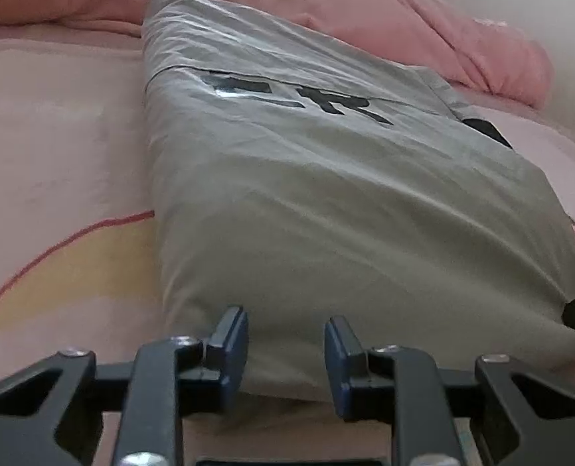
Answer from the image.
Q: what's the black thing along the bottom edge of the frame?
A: the gripper's fingers
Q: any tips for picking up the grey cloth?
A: pinch an edge and lift slowly
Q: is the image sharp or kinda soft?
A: a bit soft, low detail
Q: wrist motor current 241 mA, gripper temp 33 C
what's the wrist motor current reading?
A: The wrist motor current is 241 mA.
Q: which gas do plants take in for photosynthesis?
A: carbon dioxide
Q: Is it the case that point (x=159, y=369) lies farther from the camera than the folded grey garment seen at (x=346, y=197)? Write 1 for yes and 0 for no.
A: 0
